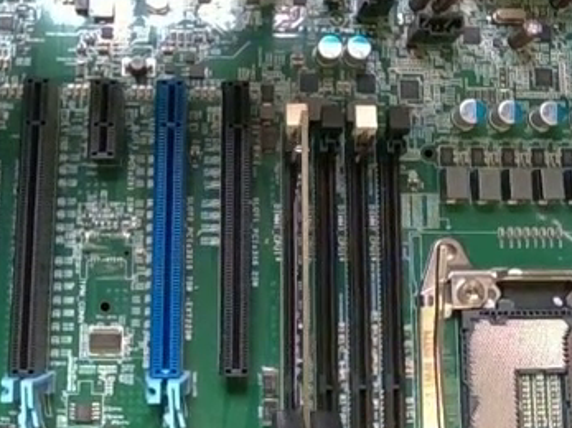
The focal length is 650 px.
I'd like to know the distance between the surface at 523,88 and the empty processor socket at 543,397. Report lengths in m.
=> 0.100m
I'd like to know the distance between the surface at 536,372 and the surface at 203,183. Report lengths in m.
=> 0.120m
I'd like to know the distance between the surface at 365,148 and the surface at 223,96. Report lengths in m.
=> 0.047m
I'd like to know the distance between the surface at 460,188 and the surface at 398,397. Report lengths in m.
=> 0.068m
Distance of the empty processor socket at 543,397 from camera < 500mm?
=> Yes
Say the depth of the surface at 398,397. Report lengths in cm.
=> 20.2cm or so.
